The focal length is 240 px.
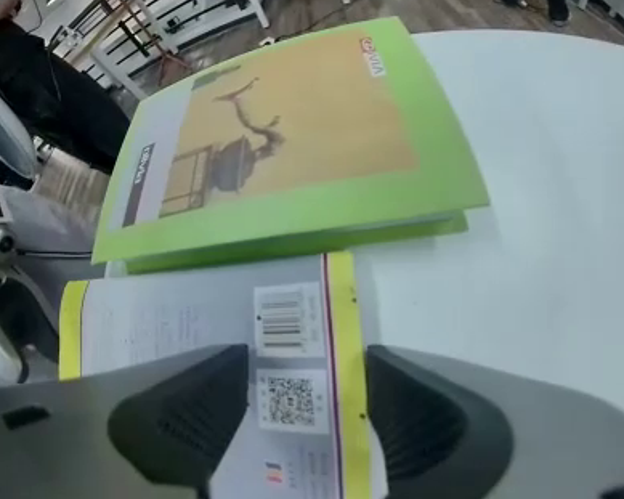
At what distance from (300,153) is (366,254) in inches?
2.43

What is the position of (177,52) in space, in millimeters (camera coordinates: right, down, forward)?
(-1334, -1926, 1736)

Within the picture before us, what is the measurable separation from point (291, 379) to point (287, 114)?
14.0cm

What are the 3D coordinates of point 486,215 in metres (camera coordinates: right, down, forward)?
(0.097, -0.017, 0.117)

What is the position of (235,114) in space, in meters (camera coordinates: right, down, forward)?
(-0.050, -0.086, 0.137)

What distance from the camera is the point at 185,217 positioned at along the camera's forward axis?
125 millimetres

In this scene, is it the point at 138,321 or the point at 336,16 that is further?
the point at 336,16

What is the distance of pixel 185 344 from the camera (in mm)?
117

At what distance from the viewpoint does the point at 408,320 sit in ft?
0.357

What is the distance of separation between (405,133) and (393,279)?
7.2 cm

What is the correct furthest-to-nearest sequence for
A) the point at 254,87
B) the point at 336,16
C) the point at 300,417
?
the point at 336,16 > the point at 254,87 > the point at 300,417

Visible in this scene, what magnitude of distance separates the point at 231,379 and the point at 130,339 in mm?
85

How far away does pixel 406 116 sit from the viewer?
0.108 m

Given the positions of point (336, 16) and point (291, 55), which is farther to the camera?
point (336, 16)

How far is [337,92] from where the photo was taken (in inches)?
4.80

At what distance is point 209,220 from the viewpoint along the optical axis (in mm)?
120

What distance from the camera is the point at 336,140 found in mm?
114

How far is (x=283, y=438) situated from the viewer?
0.329ft

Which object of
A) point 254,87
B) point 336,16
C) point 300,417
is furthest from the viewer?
point 336,16

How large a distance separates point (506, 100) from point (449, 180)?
11.7 centimetres

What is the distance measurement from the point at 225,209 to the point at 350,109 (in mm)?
86

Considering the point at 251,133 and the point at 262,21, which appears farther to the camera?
the point at 262,21

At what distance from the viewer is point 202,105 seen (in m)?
0.149
